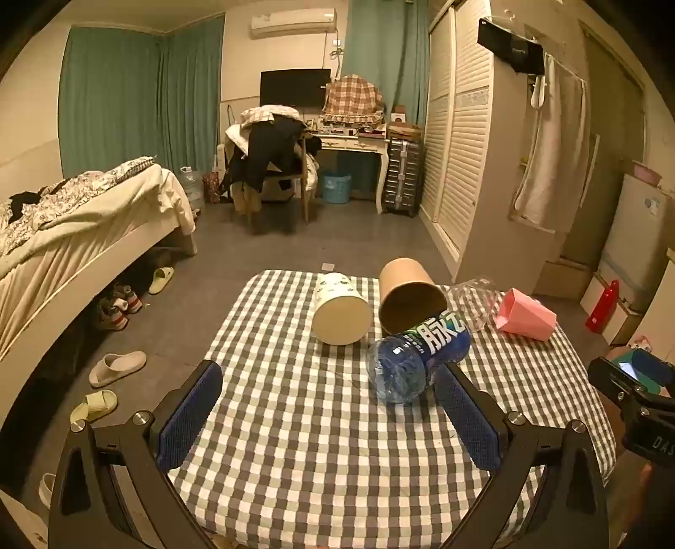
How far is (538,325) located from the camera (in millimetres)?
300

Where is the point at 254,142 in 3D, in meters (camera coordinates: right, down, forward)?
(-0.450, -0.899, 1.371)

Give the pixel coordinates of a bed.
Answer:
(75, 237)

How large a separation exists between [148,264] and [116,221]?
1.982 ft

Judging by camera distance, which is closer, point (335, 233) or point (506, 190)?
point (506, 190)

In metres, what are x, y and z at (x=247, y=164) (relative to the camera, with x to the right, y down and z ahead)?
(-0.532, -0.820, 1.512)

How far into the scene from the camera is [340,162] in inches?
96.59

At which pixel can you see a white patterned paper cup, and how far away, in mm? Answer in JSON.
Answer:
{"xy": [339, 308], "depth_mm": 293}

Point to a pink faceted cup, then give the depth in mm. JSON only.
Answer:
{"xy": [525, 315], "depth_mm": 307}

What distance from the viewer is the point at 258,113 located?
51.23 inches

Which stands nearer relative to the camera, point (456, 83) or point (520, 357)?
point (520, 357)

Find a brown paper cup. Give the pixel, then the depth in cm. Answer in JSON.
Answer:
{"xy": [409, 293], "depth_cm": 33.9}

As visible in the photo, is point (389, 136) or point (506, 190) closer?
point (506, 190)

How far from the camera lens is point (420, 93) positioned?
1.926 meters

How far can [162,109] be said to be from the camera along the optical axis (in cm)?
225.4

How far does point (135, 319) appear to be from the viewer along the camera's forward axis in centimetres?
102.0

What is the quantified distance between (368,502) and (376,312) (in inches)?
10.26

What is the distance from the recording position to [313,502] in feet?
0.529

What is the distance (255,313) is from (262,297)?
0.038 metres

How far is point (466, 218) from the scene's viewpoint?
4.374 ft

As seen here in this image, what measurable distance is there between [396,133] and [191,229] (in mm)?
1867

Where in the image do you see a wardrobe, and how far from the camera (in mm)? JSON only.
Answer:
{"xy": [463, 139], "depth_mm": 1320}

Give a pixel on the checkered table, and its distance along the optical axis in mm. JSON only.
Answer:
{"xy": [316, 422], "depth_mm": 230}
